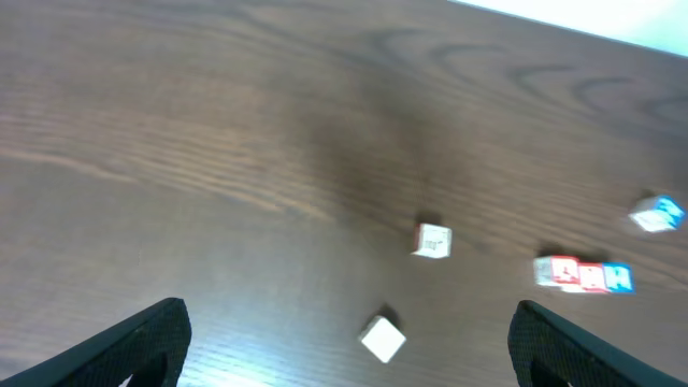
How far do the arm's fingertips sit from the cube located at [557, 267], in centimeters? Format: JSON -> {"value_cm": 36.3}
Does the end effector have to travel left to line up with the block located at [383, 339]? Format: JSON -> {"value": false}
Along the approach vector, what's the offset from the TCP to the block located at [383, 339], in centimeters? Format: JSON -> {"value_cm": 16.8}
